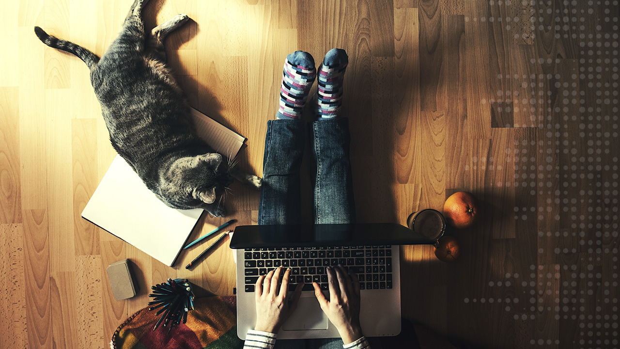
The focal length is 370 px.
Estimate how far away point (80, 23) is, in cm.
98.7
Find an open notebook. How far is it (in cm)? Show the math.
Pixel: (145, 208)
Endpoints: (114, 234), (233, 131)
Apparent span = √((233 - 114)² + (234 - 131)²) = 157 px
Actual span ≈ 41.4 cm
Depth = focal length × actual span / apparent span = 370 × 41.4 / 157 = 97.6 cm
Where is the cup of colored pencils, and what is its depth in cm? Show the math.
Pixel: (172, 302)
Endpoints: (154, 330), (180, 278)
Apparent span = √((180 - 154)² + (330 - 278)²) = 58 px
Actual span ≈ 14.3 cm
Depth = focal length × actual span / apparent span = 370 × 14.3 / 58 = 91.2 cm
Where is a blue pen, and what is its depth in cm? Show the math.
Pixel: (209, 233)
Endpoints: (183, 248), (236, 219)
Apparent span = √((236 - 183)² + (248 - 219)²) = 60 px
Actual span ≈ 16.0 cm
Depth = focal length × actual span / apparent span = 370 × 16.0 / 60 = 98.7 cm
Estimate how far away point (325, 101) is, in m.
0.952
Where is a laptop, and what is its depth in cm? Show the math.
Pixel: (312, 265)
Endpoints: (237, 271), (434, 242)
Apparent span = √((434 - 237)² + (271 - 242)²) = 199 px
Actual span ≈ 45.0 cm
Depth = focal length × actual span / apparent span = 370 × 45.0 / 199 = 83.7 cm
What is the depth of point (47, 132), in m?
0.987
